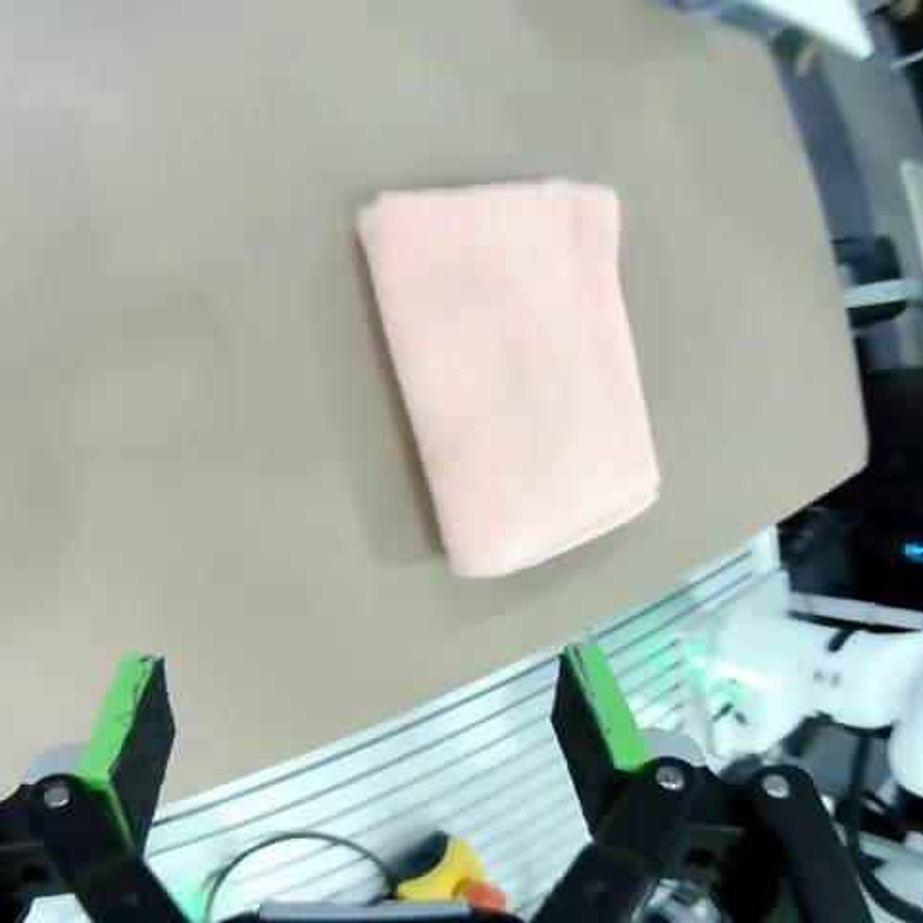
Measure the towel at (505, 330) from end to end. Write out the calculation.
Actual span ~ 25.4 cm
Edges: (484, 188), (540, 560)
Span in pixels = sqrt((540 - 484)**2 + (560 - 188)**2) = 376 px
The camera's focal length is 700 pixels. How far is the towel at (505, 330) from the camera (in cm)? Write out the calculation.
Distance from the camera = focal length * actual span / span in pixels = 700 * 25.4 / 376 = 47.3 cm
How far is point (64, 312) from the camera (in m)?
0.382
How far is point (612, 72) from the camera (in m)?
0.578
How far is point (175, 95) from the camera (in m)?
0.409
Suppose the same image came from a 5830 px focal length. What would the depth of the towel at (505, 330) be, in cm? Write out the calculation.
Distance from the camera = focal length * actual span / span in pixels = 5830 * 25.4 / 376 = 393.8 cm
